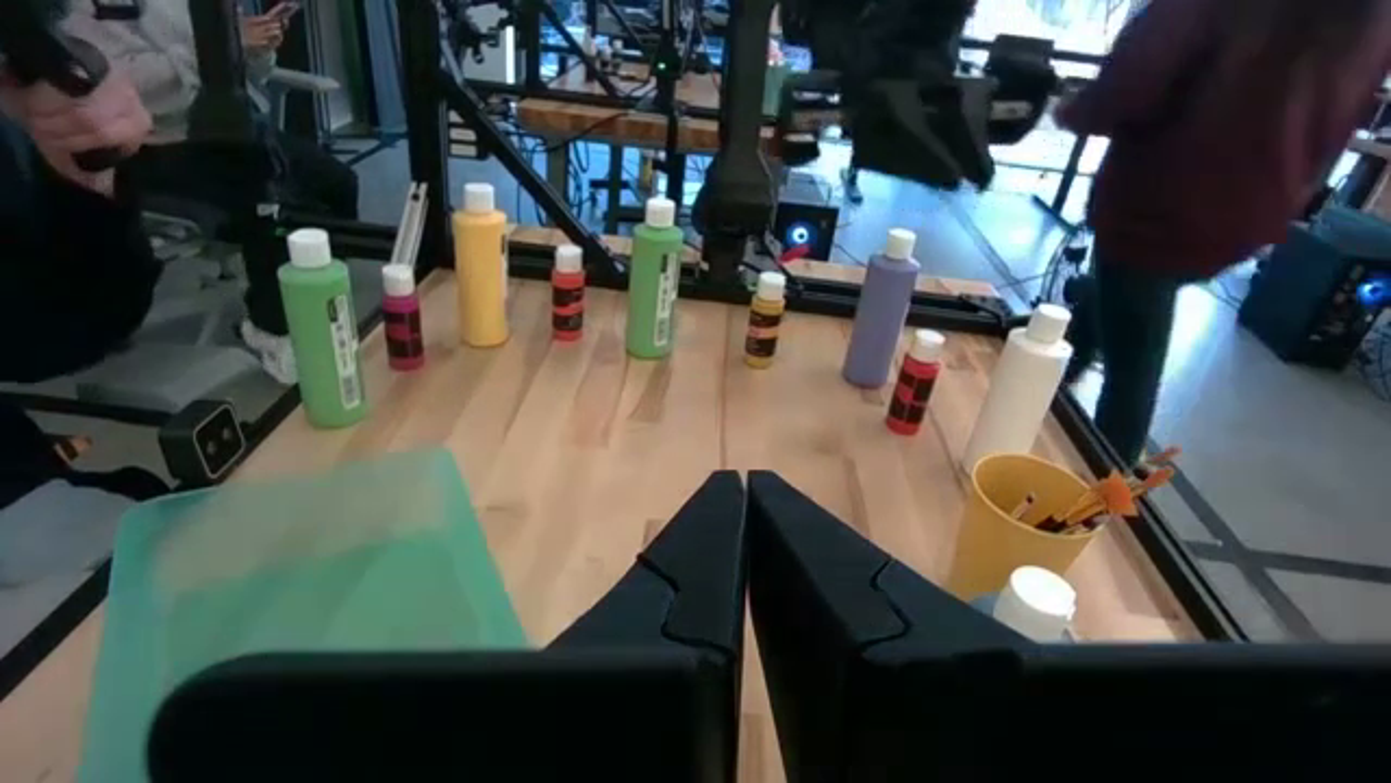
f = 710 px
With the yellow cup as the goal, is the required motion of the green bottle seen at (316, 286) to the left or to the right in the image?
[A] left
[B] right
B
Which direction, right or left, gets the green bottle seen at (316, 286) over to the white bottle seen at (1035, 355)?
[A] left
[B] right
B
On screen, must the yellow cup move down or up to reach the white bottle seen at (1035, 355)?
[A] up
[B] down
A
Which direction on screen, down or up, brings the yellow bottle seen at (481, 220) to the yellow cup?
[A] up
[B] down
B
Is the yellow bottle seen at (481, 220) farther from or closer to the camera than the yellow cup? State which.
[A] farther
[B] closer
A
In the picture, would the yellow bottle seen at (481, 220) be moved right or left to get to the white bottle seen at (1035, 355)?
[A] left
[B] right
B
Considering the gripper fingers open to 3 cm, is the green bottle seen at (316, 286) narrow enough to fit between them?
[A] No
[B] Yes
A
